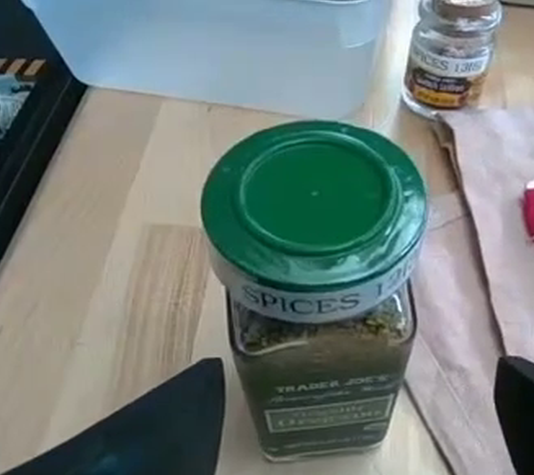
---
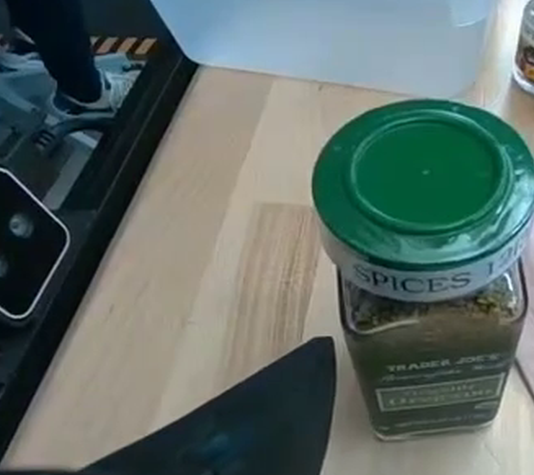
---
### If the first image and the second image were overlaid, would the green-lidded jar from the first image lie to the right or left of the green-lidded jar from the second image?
Left.

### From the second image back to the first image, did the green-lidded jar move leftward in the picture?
Yes.

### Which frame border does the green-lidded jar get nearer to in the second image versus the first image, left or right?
Right.

